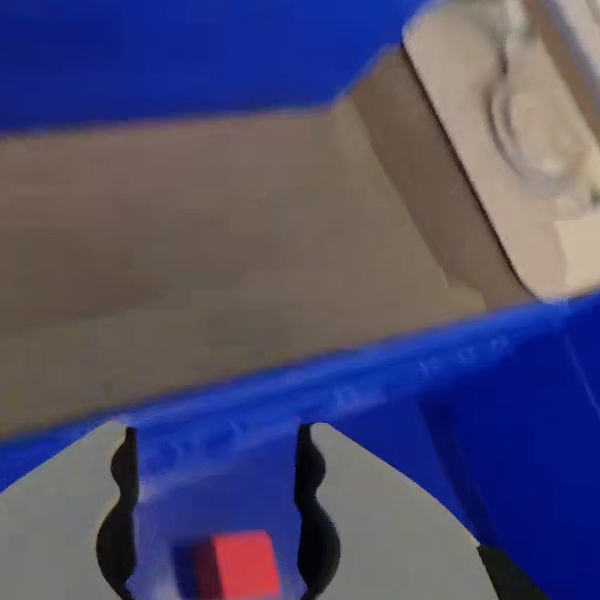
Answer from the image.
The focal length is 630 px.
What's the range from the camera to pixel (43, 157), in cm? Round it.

about 31 cm

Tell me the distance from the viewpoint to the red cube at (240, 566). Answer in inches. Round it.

about 9 in

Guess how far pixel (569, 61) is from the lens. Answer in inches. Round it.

about 15 in

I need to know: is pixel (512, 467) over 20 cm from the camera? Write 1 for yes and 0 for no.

1

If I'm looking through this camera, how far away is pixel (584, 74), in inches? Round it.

about 15 in

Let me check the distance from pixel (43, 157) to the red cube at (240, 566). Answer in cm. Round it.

about 21 cm

